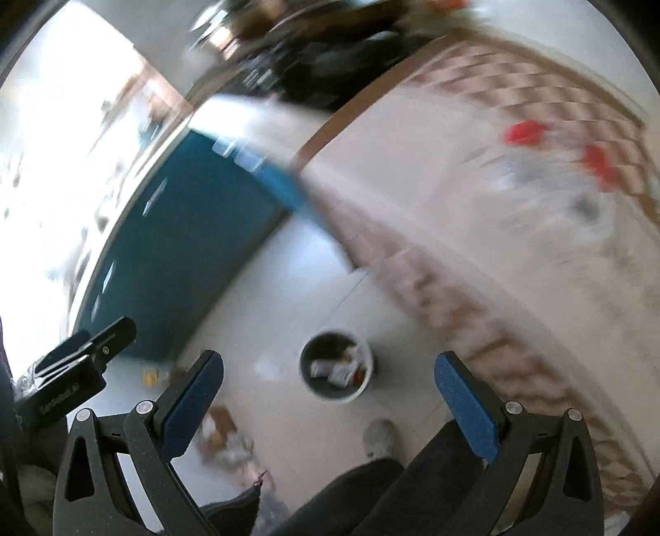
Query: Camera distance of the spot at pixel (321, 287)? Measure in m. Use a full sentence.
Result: From the lens, the spot at pixel (321, 287) is about 1.128 meters away.
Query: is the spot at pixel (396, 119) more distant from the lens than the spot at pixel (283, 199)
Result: No
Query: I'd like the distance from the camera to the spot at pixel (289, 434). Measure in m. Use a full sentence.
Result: From the viewpoint of this photo, the spot at pixel (289, 434) is 0.968 meters away.
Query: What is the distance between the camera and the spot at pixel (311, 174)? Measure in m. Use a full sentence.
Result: The distance between the lens and the spot at pixel (311, 174) is 0.321 meters.
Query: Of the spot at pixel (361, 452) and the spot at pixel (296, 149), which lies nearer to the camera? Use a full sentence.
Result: Checking the spot at pixel (361, 452) against the spot at pixel (296, 149), the one with less depth is the spot at pixel (296, 149).
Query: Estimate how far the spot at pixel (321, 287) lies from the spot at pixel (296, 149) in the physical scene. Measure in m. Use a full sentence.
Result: The 3D distance between the spot at pixel (296, 149) and the spot at pixel (321, 287) comes to 0.818 meters.
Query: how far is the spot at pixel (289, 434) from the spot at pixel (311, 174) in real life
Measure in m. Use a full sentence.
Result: distance from the spot at pixel (311, 174) to the spot at pixel (289, 434) is roughly 1.066 meters
